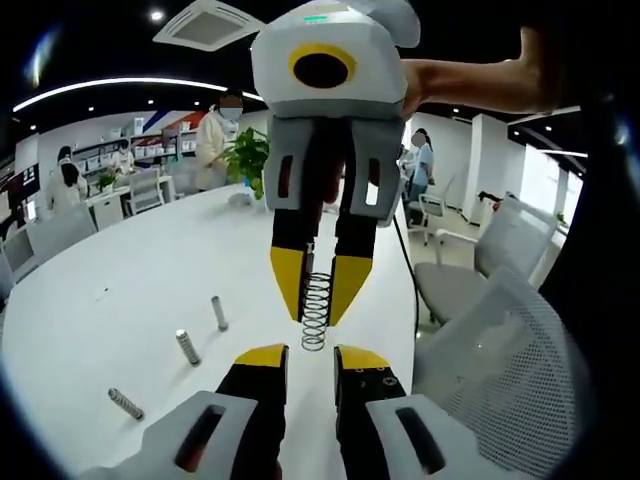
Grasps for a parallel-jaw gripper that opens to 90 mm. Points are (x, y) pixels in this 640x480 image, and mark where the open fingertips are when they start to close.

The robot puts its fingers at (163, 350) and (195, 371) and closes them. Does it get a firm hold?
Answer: No

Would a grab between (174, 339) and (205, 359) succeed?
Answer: Yes

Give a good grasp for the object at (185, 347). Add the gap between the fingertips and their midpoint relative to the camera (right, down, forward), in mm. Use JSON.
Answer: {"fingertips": [[183, 366], [194, 333]], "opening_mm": 55, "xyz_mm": [-153, 122, 204]}

